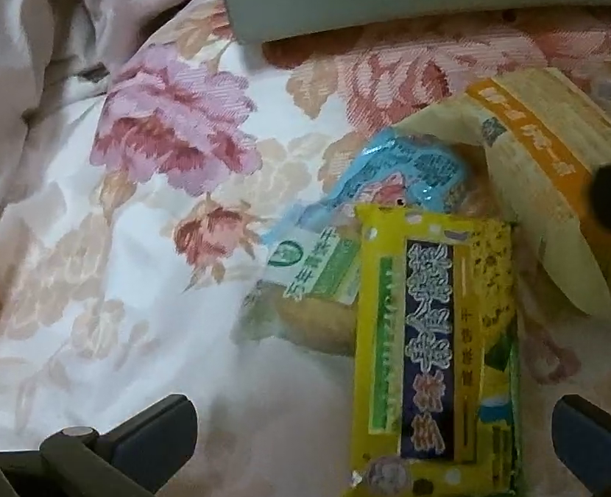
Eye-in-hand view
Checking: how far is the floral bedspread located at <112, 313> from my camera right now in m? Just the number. 0.24
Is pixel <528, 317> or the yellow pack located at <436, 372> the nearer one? yellow pack located at <436, 372>
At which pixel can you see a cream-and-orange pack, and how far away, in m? <552, 193>, 0.16 m
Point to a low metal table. no low metal table in this image
